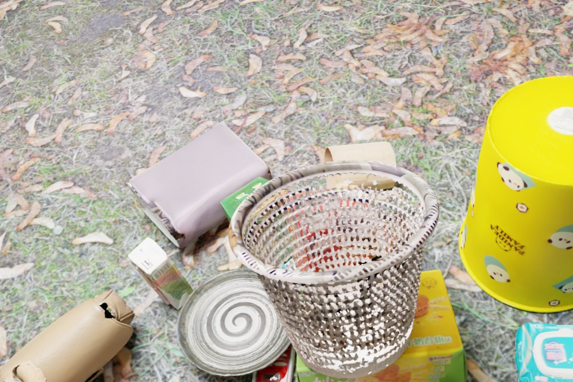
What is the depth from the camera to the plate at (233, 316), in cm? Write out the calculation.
Edges: (206, 281), (251, 373)
Actual size across the view ≈ 14.8 cm
Apparent size = √((251 − 206)² + (373 − 281)²) = 102 px
Focal length ≈ 580 px
Depth = focal length × actual size / apparent size = 580 × 14.8 / 102 = 84.2 cm
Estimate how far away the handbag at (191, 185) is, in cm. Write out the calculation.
Edges: (149, 218), (254, 151)
Actual size across the view ≈ 21.0 cm
Apparent size = √((254 − 149)² + (218 − 151)²) = 125 px
Depth = focal length × actual size / apparent size = 580 × 21.0 / 125 = 97.4 cm
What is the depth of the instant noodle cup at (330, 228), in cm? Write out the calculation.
Edges: (289, 230), (376, 230)
Actual size across the view ≈ 12.3 cm
Apparent size = 376 − 289 = 87 px
Depth = focal length × actual size / apparent size = 580 × 12.3 / 87 = 82.0 cm
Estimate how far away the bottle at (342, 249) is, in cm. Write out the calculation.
Edges: (293, 231), (415, 234)
Actual size across the view ≈ 18.8 cm
Apparent size = √((415 − 293)² + (234 − 231)²) = 122 px
Depth = focal length × actual size / apparent size = 580 × 18.8 / 122 = 89.4 cm
